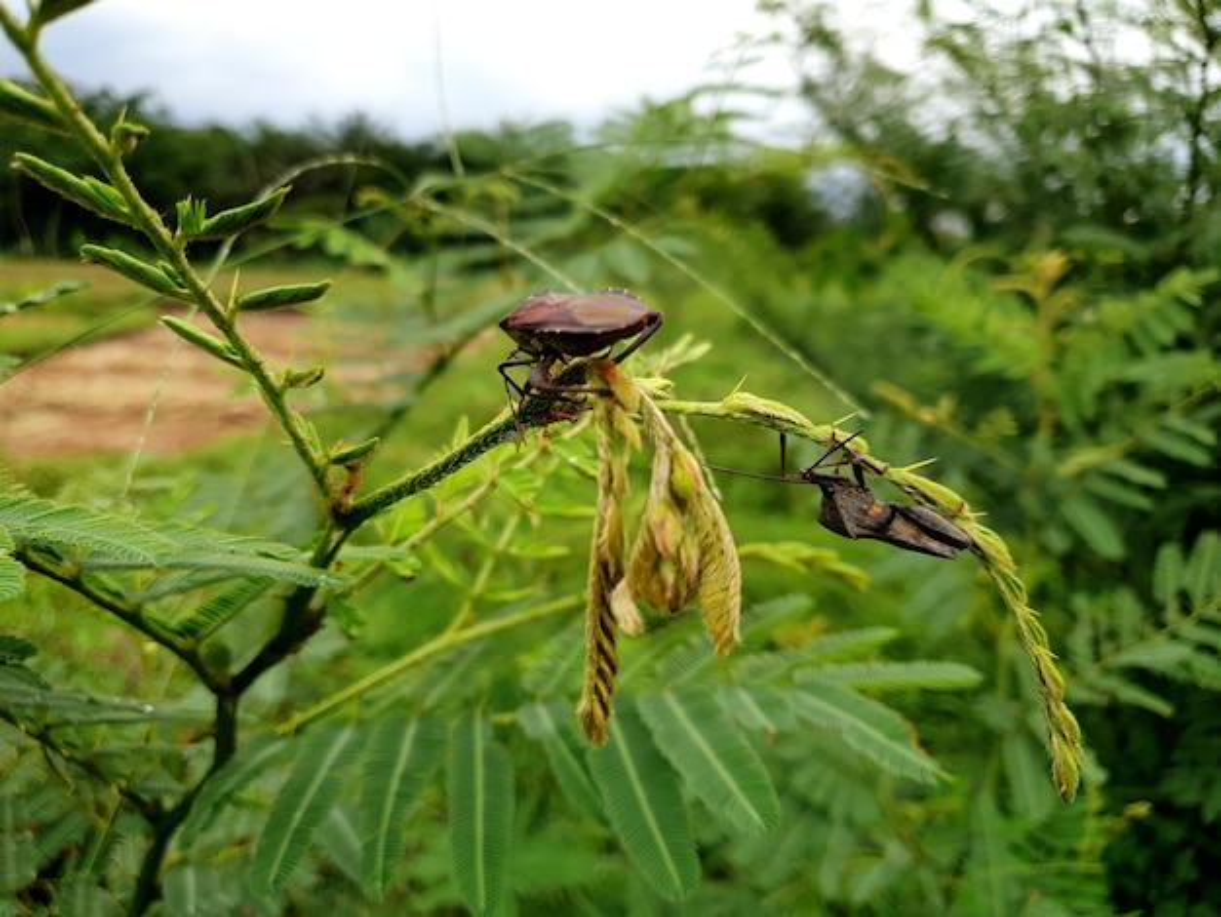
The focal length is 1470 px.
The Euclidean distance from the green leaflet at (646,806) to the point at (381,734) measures 4.1 cm.
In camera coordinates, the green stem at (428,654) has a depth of 24.0 cm.
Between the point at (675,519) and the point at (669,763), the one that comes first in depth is the point at (675,519).
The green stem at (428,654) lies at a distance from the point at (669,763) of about 4.5 cm.
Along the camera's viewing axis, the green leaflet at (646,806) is 21.3 cm out.
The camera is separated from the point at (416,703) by 23.1 cm.
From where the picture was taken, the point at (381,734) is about 22.1 cm away.
